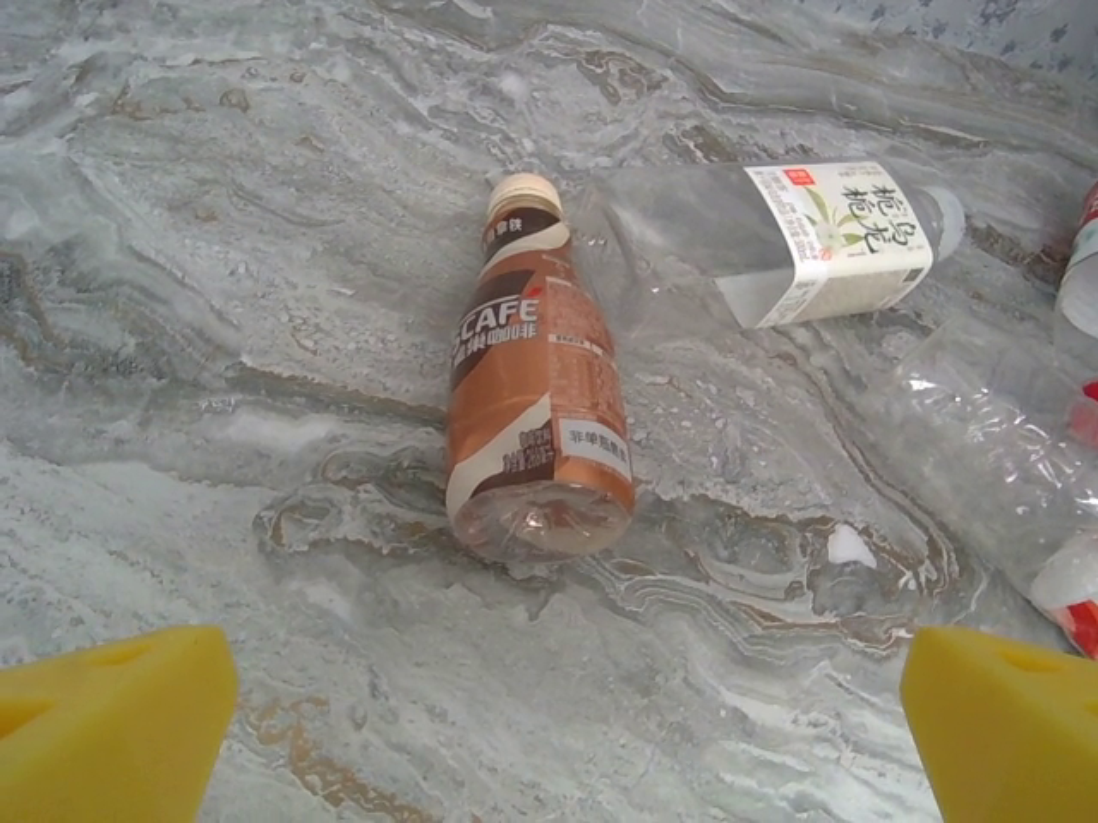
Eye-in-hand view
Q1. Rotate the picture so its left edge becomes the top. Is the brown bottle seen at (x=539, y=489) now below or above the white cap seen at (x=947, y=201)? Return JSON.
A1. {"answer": "above"}

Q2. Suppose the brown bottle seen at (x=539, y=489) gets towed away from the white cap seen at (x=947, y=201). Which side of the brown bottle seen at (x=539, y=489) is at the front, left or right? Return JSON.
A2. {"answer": "left"}

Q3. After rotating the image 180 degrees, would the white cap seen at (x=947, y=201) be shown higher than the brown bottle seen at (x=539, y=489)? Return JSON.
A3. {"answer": "no"}

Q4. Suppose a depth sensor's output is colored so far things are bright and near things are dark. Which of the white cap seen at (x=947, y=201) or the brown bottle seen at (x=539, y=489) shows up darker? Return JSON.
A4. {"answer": "the brown bottle"}

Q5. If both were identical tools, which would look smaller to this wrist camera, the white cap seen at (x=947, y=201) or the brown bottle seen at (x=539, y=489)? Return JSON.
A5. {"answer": "the white cap"}

